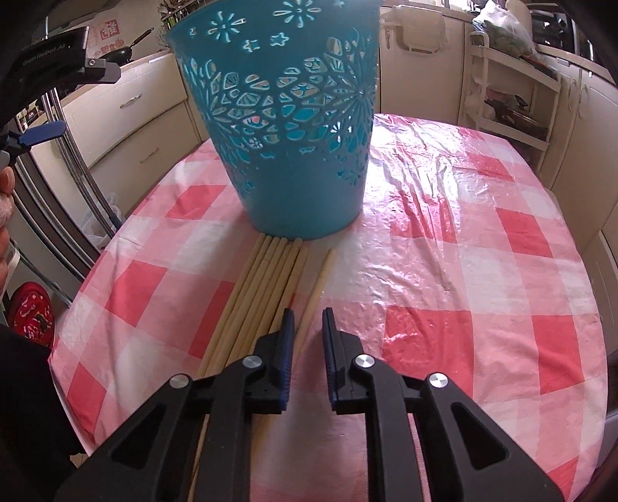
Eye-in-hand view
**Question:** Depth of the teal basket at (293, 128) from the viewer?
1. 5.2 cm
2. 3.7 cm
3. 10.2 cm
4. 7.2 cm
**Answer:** 3

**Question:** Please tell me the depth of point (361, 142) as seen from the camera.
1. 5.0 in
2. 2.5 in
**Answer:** 1

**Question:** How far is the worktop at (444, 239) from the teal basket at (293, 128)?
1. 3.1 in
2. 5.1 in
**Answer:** 2

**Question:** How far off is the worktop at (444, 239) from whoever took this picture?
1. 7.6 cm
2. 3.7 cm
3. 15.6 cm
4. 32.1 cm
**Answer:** 3

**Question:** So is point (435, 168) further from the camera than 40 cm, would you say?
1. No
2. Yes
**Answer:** 1

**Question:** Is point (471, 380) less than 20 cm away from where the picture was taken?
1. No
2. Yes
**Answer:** 2

